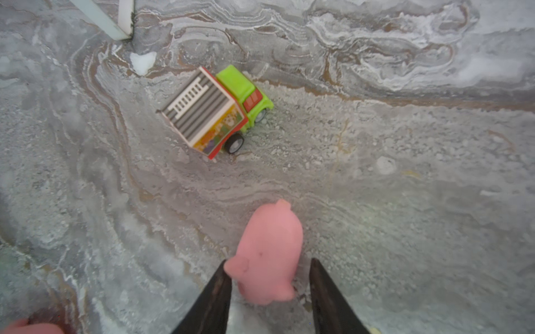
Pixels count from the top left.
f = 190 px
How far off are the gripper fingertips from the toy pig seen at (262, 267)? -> 1.5cm.
